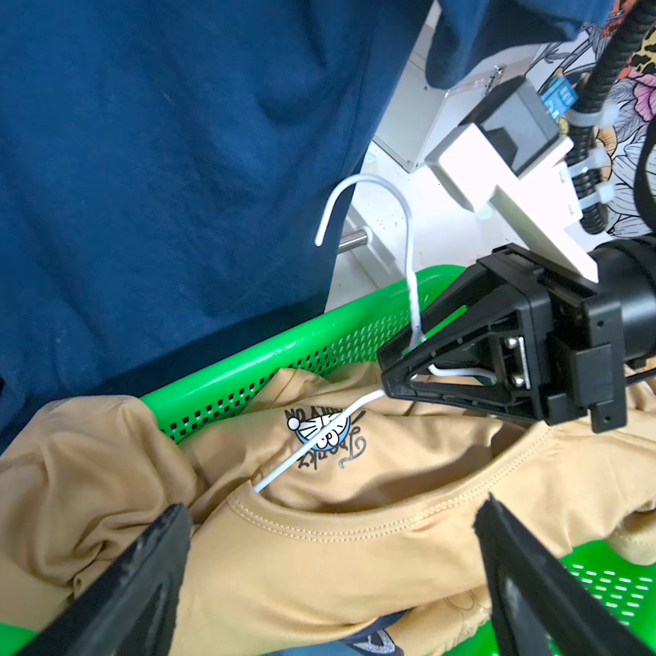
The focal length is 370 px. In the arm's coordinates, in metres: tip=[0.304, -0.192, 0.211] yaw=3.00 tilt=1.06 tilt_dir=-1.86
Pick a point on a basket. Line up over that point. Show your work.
Basket: pixel (341, 338)
Where the gripper would land: (284, 548)
Error right in the image ≈ 0.034 m
Error up in the image ≈ 0.128 m
Image right, in the arm's axes = (cos(yaw), sin(yaw)) = (cos(3.00), sin(3.00)) = (-0.990, 0.141)
Image up, in the arm's axes = (-sin(yaw), cos(yaw)) = (-0.141, -0.990)
Move = error right × image right + error up × image up = 0.034 × (-0.990, 0.141) + 0.128 × (-0.141, -0.990) = (-0.052, -0.122) m
New position = tip + move = (0.304, -0.192) + (-0.052, -0.122) = (0.252, -0.314) m
Distance to move = √((-0.052)² + (-0.122)²) = 0.133 m
Lined up already (within 0.02 m)? 0.133 ≥ 0.02, so no
